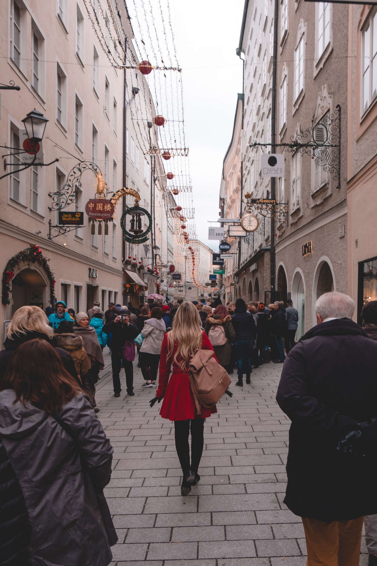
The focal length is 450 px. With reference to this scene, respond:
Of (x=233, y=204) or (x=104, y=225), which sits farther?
(x=233, y=204)

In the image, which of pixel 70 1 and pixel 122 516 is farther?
pixel 70 1

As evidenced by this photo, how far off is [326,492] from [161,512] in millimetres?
1953

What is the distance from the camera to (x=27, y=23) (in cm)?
1192

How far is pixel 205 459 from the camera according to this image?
17.1 feet

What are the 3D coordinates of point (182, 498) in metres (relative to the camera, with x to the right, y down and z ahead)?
(-0.05, 1.99, 4.18)

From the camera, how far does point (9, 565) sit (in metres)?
2.13

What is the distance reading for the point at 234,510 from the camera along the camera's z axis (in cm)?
390

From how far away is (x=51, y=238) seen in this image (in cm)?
1414

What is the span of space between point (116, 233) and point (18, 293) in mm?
13889

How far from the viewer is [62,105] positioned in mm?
15922

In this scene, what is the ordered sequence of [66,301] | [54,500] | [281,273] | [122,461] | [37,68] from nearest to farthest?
[54,500] → [122,461] → [37,68] → [66,301] → [281,273]

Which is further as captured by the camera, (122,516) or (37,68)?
(37,68)

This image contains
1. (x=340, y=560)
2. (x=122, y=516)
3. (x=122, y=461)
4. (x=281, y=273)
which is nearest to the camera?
(x=340, y=560)

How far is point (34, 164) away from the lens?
9500mm

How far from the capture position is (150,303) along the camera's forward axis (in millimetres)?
24469

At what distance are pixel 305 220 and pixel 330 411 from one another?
501 inches

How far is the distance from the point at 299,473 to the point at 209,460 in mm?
2860

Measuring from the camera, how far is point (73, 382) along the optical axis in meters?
2.39

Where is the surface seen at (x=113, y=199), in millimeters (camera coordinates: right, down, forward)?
(-2989, -3336, 18094)

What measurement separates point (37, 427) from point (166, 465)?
321 cm

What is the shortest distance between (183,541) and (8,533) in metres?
1.73

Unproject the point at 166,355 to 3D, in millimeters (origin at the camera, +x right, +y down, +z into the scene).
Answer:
(-224, 738, 4594)
